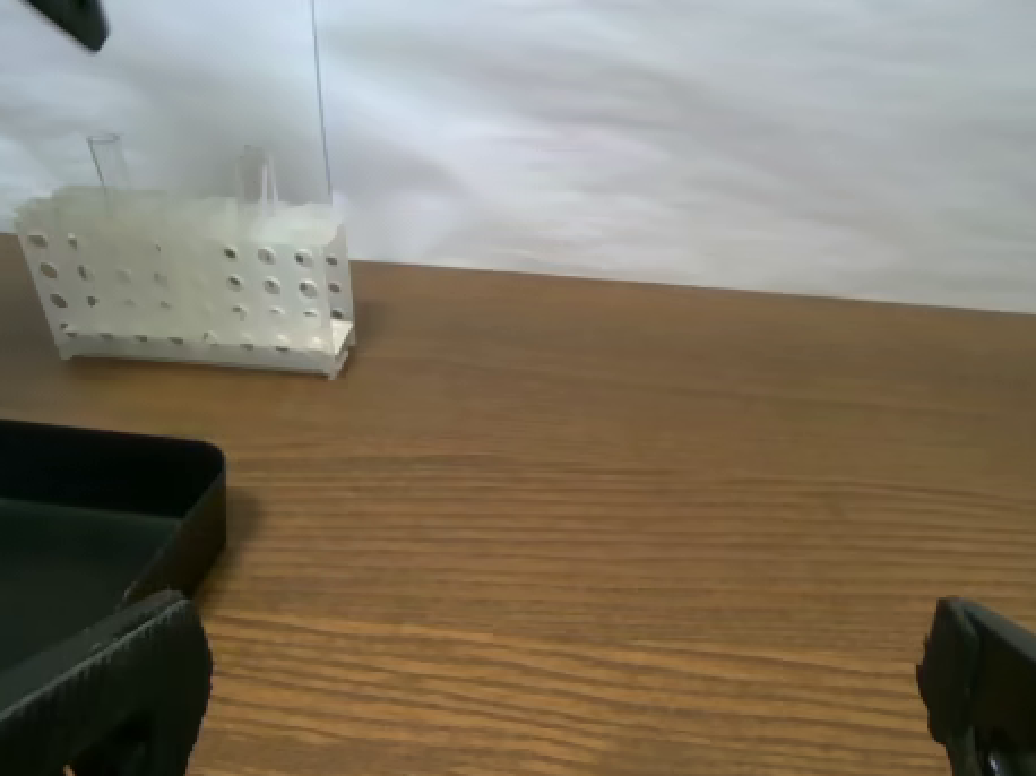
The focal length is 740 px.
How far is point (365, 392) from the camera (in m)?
0.460
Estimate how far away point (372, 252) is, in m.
0.630
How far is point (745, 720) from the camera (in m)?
0.283
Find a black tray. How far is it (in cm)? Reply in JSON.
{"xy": [84, 528], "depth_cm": 34.2}
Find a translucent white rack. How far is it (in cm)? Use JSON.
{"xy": [175, 279], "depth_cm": 44.2}
